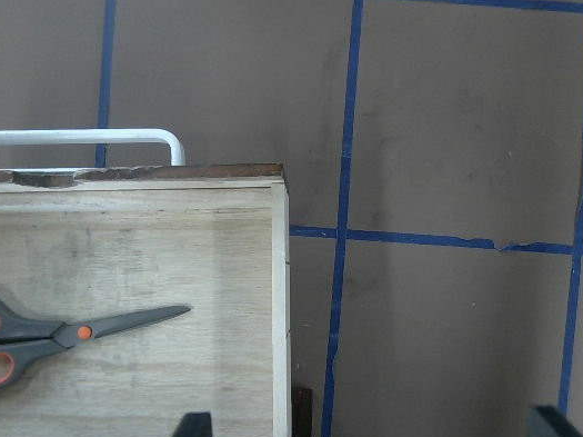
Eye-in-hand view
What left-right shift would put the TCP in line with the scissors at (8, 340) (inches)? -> 9.9 to the left
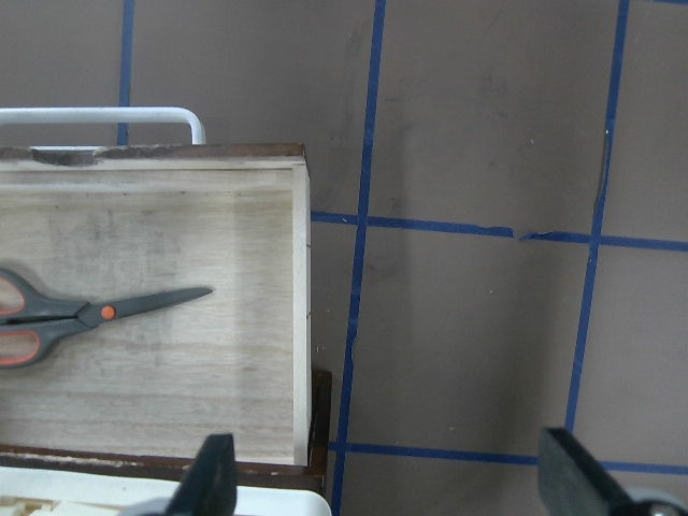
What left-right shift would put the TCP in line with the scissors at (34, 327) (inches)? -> 9.7 to the left
